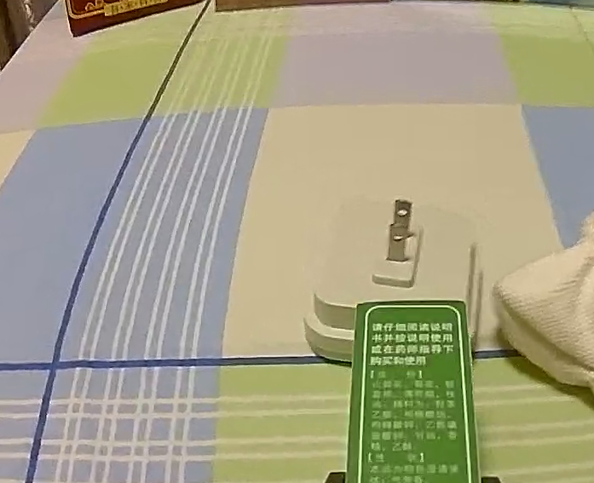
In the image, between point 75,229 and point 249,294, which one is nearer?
point 249,294

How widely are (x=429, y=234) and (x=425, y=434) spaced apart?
0.384 ft

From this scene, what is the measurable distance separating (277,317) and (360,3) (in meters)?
0.298

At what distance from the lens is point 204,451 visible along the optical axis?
212 mm

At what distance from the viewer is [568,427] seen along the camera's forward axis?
0.672ft

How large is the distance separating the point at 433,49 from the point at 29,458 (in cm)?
33.3

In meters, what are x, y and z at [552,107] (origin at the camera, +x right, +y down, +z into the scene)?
(0.146, -0.082, 0.348)

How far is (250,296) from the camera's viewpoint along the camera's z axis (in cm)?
26.1

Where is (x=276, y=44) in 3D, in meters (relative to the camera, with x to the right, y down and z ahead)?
(-0.017, -0.132, 0.416)

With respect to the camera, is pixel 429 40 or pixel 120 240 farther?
pixel 429 40

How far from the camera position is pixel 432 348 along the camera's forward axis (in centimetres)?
15.0

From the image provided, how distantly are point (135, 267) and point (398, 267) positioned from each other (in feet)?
0.398

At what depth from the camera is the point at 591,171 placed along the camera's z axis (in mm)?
305

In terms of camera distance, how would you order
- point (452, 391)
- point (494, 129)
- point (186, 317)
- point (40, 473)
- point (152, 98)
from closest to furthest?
point (452, 391) → point (40, 473) → point (186, 317) → point (494, 129) → point (152, 98)

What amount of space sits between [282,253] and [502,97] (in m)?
0.174

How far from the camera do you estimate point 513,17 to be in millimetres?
437

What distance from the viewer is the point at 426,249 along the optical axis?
23.3 centimetres

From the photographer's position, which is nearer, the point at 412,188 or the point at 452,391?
the point at 452,391

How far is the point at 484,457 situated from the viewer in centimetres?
20.0

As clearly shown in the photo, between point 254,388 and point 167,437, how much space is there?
3.7 centimetres

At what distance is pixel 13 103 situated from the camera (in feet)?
1.300

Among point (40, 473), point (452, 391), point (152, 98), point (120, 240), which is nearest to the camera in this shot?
point (452, 391)

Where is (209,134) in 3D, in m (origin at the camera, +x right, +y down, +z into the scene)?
(-0.049, -0.059, 0.346)
